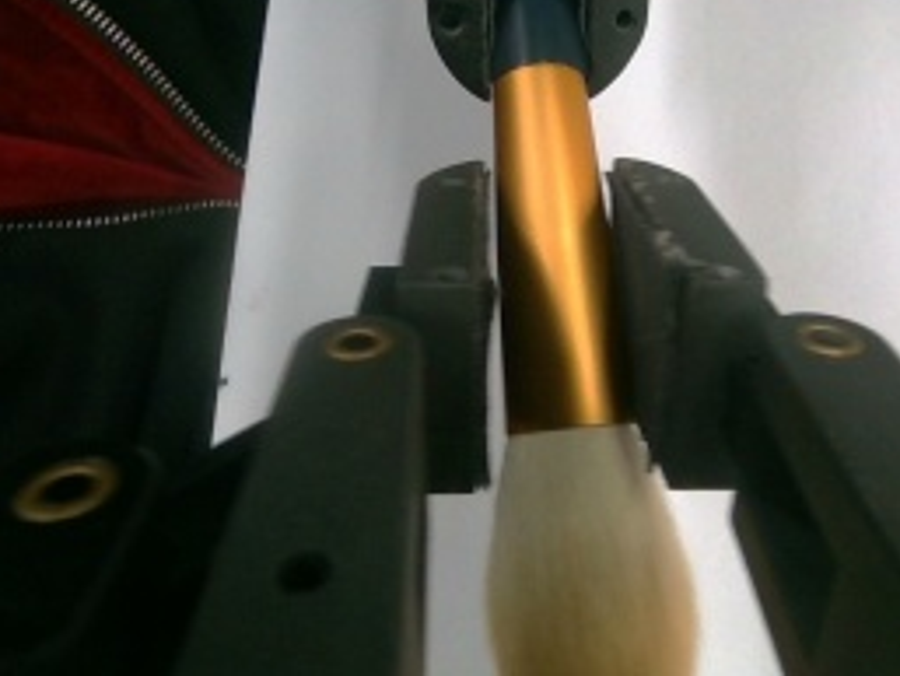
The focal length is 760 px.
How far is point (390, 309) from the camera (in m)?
0.076
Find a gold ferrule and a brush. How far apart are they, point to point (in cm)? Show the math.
Gold ferrule: pixel (551, 211), depth ~ 8.7 cm
Brush: pixel (593, 614), depth ~ 7.1 cm
Gap across the image ~ 3.9 cm
Depth gap = 8.7 - 7.1 = 1.6 cm
Distance = sqrt(gap across the image**2 + depth gap**2) = sqrt(3.9**2 + 1.6**2) = 4.2 cm
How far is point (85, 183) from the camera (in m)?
0.206
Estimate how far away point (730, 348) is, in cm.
7.3
